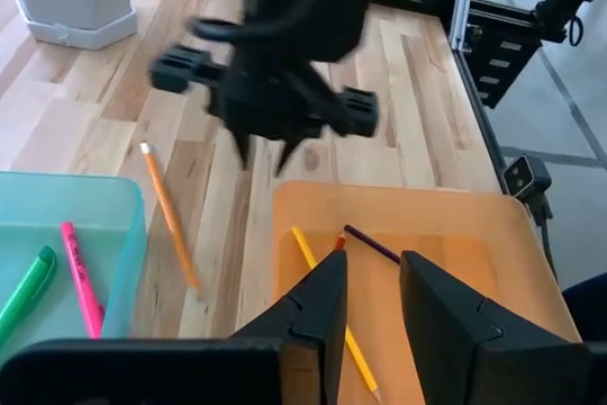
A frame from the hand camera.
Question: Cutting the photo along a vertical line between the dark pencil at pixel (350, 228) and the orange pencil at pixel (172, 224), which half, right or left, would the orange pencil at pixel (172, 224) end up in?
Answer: Left.

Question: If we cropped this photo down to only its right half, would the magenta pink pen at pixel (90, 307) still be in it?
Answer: No.

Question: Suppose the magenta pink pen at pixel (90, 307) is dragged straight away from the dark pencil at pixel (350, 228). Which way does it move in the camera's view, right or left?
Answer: Left.

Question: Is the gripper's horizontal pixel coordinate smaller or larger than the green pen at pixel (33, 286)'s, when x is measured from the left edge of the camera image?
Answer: Larger.

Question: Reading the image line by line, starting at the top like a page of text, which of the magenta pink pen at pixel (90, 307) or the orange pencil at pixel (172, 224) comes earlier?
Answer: The orange pencil.

